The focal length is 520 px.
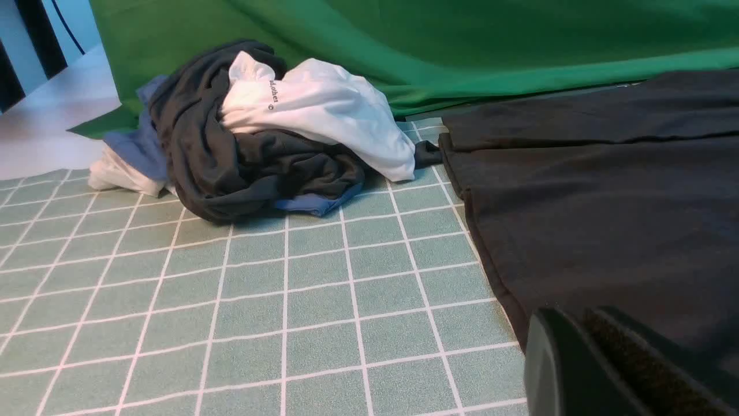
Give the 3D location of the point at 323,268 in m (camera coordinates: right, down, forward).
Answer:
(-0.036, 0.040, 0.391)

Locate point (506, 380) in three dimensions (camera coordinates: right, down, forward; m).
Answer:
(0.075, 0.093, 0.293)

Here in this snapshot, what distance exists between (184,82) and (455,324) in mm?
336

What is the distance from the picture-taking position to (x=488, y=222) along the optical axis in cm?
41.4

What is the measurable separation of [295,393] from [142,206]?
0.933 feet

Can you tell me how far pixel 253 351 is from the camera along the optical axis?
1.077ft

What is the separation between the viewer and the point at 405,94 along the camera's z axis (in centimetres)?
61.8

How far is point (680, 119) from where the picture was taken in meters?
0.529

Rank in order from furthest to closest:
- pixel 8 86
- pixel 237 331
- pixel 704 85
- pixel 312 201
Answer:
1. pixel 8 86
2. pixel 704 85
3. pixel 312 201
4. pixel 237 331

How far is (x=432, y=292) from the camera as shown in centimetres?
35.8

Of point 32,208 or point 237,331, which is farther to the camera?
point 32,208

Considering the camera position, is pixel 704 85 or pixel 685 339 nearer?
pixel 685 339

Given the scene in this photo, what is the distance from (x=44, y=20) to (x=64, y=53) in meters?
0.075

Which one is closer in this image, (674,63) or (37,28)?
(674,63)

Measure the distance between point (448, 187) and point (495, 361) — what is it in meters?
0.202

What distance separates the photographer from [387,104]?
54.1cm

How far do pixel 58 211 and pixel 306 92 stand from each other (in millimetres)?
267

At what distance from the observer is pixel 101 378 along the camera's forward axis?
32.0 centimetres

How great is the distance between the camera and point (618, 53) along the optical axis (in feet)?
2.097

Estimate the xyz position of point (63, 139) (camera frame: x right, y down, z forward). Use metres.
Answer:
(-0.382, -0.093, 0.650)

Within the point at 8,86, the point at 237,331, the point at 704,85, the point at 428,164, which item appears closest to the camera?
the point at 237,331

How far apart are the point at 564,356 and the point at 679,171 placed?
0.427m

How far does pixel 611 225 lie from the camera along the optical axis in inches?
15.53
